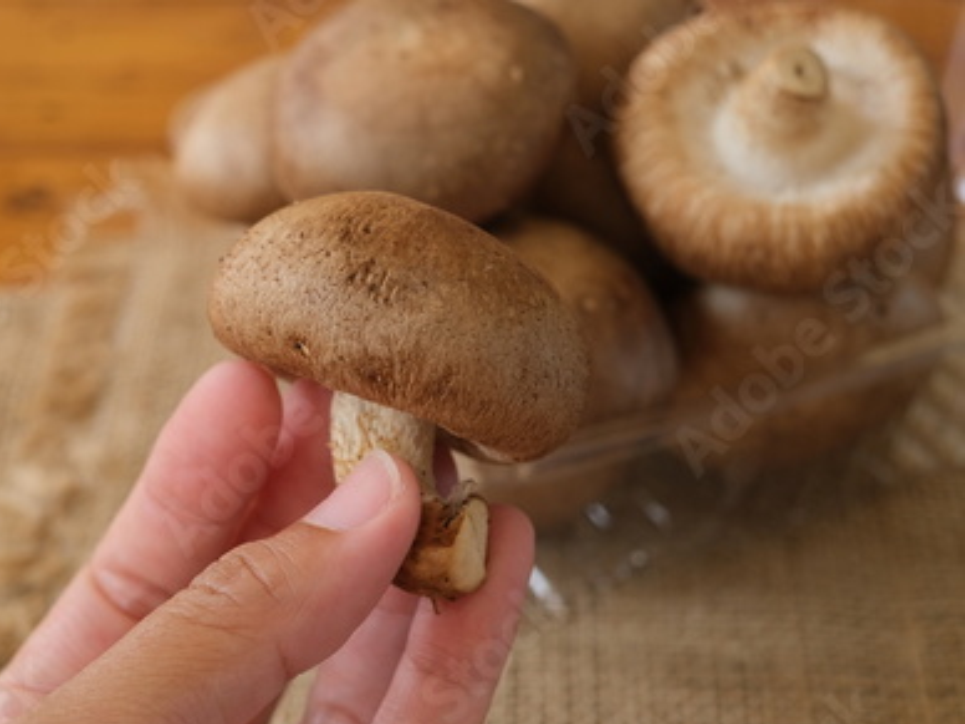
Prompt: How far away from the viewer does the mushroom stem at 438,516 sit, in cm? Roughly is fine. Say it as you would aloud.
Response: twenty-seven centimetres

Prompt: depth from camera for the surface at 814,483
(in cm) Roughly is fine. Say it as you would aloud.
Response: thirty-seven centimetres

Prompt: Is the surface at 856,157 more distant from the camera than 62 centimetres?
Response: no

Prompt: From this vantage point, how far off is the surface at 747,200, in cm? Roughly is fine. Say it as you would aloud.
Response: thirty-two centimetres

Prompt: the depth at the surface at 757,187, in cm? Roughly is fine. Say it as you would aloud.
Response: thirty-three centimetres

Prompt: Could you tell me how far apart the mushroom stem at 438,516 and the surface at 747,200 really are, in cm? Roughly is fine. Say it as you would aloud.
Response: nine centimetres

Prompt: need distance the surface at 814,483 to the surface at 757,187
(in cm) Roughly is fine. Say it as you would aloud.
Response: seven centimetres

